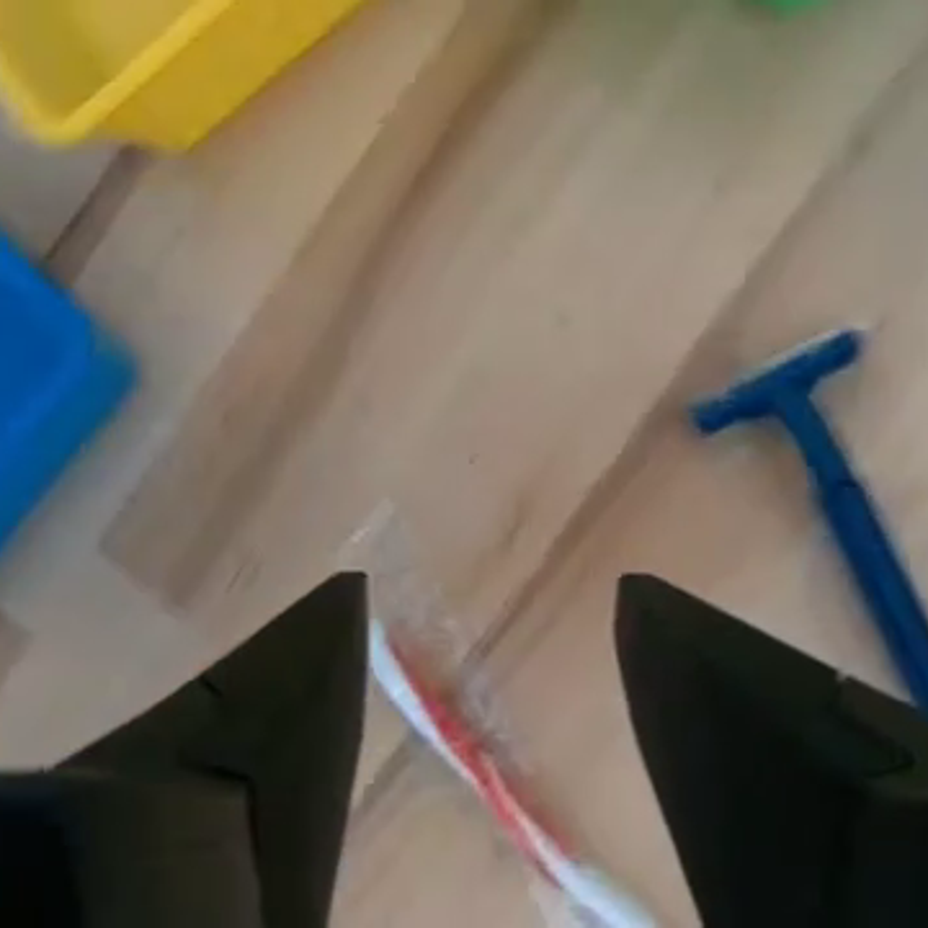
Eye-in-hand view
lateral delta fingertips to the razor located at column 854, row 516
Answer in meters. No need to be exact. 0.09 m to the right.
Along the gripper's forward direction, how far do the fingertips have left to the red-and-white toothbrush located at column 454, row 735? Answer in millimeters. ~74 mm.
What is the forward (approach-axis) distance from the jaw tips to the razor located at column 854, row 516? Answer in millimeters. ~75 mm.
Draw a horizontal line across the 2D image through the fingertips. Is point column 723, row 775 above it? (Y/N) N.
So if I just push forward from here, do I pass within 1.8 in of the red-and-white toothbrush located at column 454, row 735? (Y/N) N.
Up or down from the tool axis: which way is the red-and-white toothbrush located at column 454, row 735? Down.
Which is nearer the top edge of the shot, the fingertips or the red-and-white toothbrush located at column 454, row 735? The fingertips.
